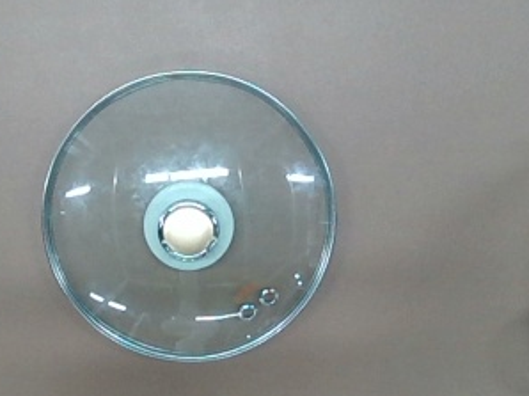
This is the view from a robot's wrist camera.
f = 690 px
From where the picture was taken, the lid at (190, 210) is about 21 in away.
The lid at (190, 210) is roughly 9 in across.
